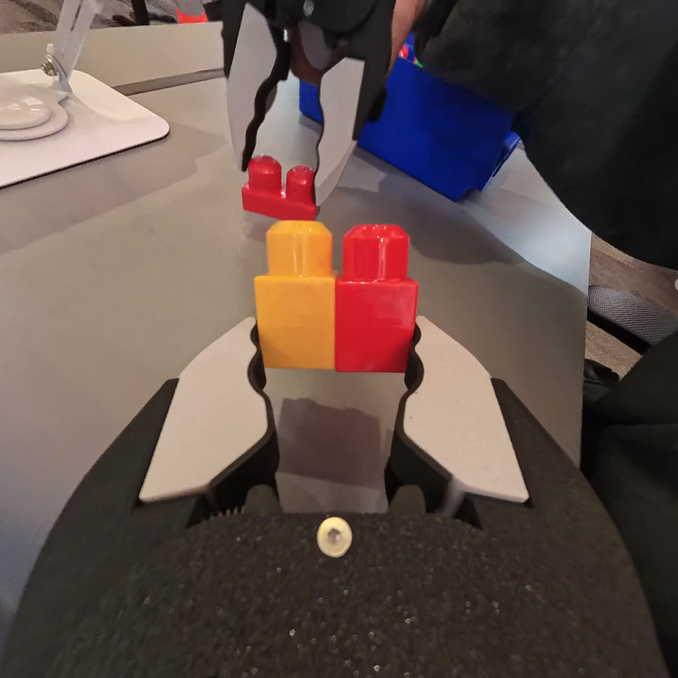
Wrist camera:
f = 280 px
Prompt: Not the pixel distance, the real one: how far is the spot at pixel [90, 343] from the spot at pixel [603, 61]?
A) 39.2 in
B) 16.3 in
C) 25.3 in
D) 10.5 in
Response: B

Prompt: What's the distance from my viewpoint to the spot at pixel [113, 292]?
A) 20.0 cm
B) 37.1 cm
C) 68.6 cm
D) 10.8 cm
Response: A

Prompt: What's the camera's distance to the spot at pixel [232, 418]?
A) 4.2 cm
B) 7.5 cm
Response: B

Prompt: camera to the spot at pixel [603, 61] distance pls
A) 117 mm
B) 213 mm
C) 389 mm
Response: B

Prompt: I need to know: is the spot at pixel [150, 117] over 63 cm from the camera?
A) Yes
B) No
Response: B

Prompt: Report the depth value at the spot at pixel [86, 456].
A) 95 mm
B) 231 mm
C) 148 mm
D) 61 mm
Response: C

